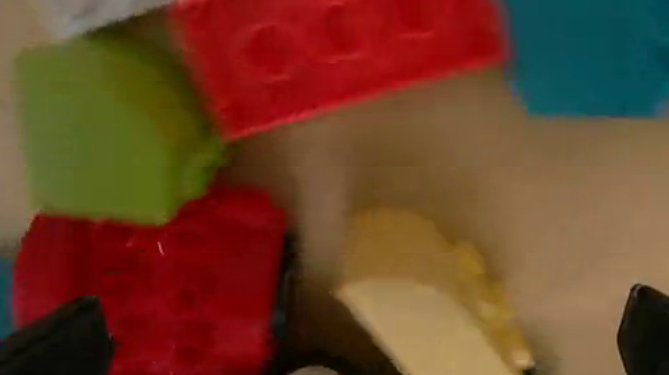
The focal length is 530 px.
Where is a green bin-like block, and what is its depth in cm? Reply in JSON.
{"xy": [121, 143], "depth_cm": 10.4}
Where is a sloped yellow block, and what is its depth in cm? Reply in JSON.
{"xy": [420, 292], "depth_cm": 11.3}
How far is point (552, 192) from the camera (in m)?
0.138
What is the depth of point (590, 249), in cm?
14.3
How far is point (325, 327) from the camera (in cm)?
15.3
